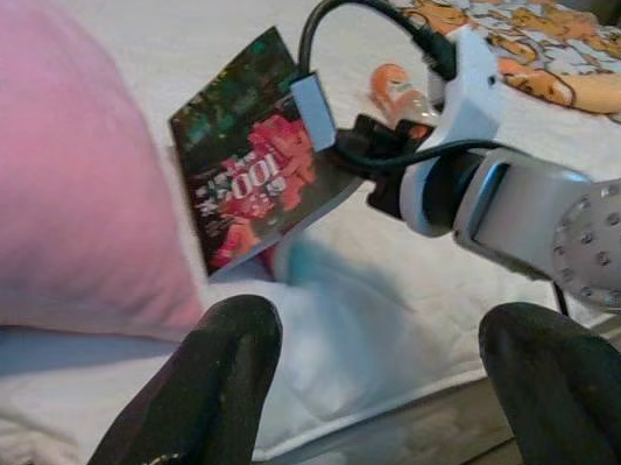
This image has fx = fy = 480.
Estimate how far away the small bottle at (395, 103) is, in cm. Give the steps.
Actual size ≈ 5.4 cm
Endpoints: (383, 112), (416, 90)
Apparent size = √((416 − 383)² + (112 − 90)²) = 40 px
Distance = focal length × actual size / apparent size = 480 × 5.4 / 40 = 64.8 cm
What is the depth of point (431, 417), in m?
0.47
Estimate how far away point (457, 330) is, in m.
0.45
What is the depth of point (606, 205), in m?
0.20
